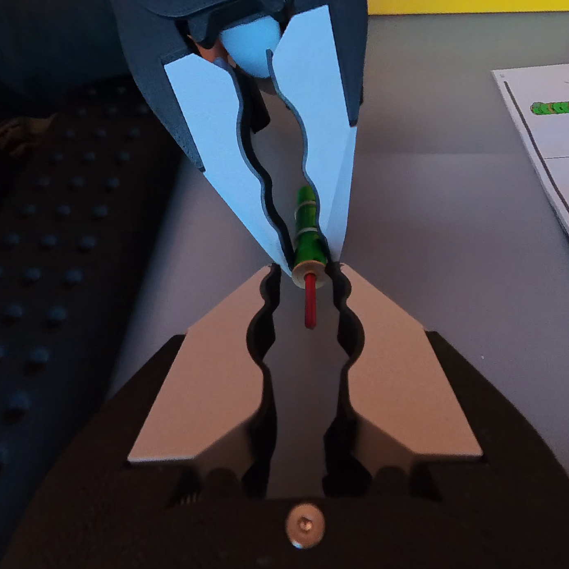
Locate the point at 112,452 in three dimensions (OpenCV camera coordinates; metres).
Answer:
(-0.033, 0.033, 0.066)

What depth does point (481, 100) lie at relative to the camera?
242 millimetres

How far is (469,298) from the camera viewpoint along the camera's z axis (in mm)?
176

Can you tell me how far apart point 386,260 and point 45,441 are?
7.50 inches

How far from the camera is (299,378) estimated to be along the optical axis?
0.169m

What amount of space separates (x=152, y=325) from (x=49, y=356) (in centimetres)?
4.7

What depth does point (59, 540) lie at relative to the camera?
0.177 ft

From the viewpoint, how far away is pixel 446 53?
270mm

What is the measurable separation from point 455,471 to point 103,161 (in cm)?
24.7

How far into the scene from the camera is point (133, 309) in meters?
0.198

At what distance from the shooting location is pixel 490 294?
176 mm

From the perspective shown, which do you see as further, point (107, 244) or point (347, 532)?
point (107, 244)

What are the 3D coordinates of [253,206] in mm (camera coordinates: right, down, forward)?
(-13, -35, 151)

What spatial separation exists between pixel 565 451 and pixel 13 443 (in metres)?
0.246

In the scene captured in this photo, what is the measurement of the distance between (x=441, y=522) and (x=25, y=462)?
0.172 metres

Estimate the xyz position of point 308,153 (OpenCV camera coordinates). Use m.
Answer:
(0.011, -0.054, 0.139)

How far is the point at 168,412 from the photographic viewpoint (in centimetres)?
7.4

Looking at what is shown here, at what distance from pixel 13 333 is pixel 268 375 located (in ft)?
0.525

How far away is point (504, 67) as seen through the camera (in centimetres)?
25.6
